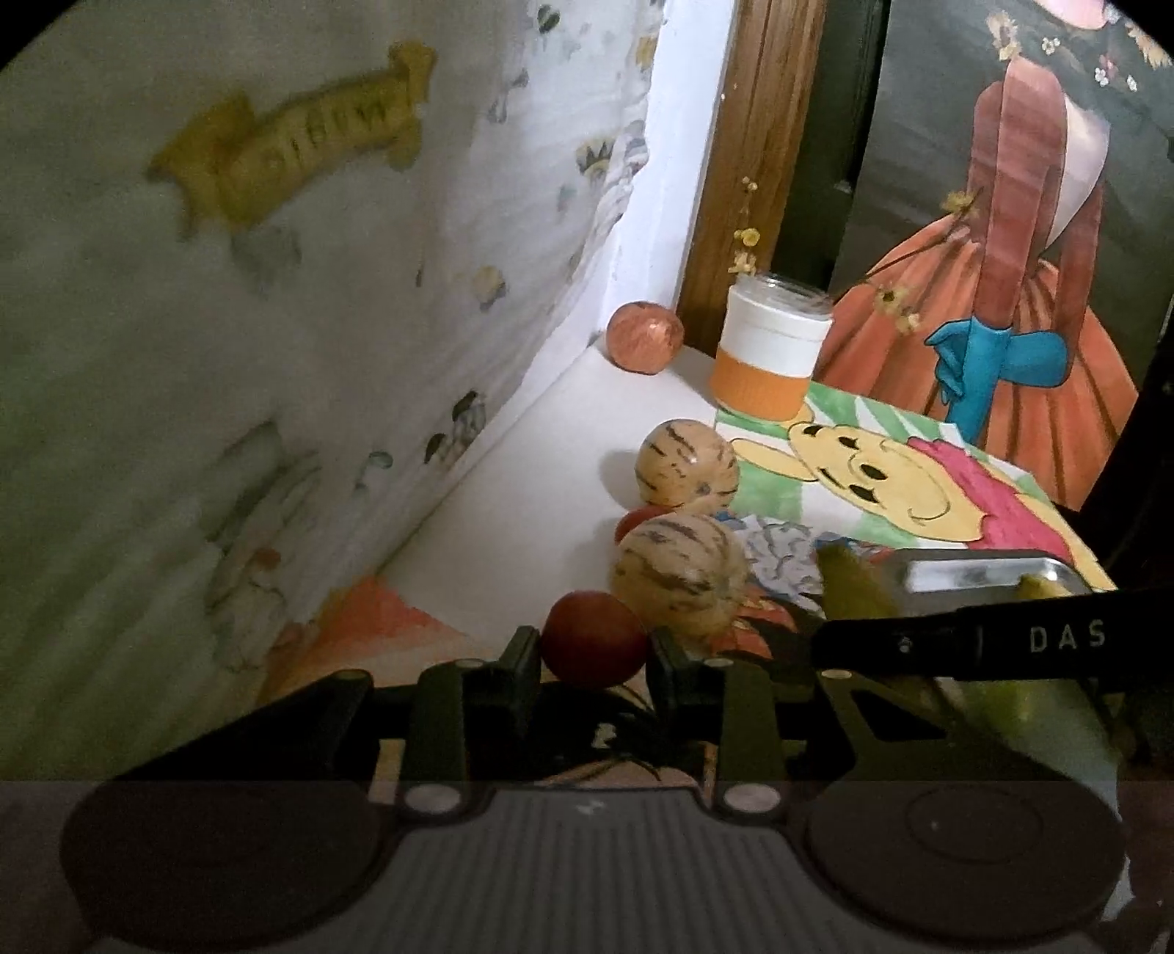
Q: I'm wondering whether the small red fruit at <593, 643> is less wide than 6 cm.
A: Yes
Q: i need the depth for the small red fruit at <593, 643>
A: About 14.3 cm
